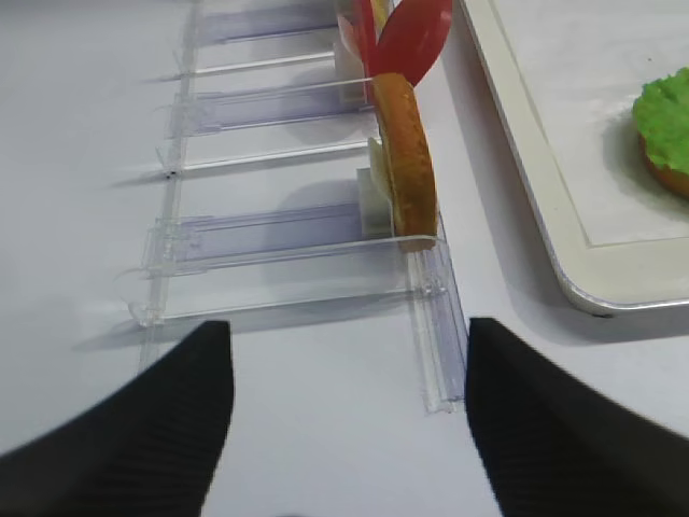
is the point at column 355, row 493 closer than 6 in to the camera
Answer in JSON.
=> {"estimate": false}
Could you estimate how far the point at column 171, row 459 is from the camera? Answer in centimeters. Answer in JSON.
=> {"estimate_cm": 8.4}
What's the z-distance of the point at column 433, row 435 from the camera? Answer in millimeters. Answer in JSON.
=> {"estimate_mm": 265}
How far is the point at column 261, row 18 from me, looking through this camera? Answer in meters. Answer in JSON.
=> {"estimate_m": 0.479}
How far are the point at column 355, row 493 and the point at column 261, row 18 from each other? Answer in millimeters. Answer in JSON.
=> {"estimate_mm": 398}
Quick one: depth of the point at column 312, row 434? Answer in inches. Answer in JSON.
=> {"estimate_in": 10.6}
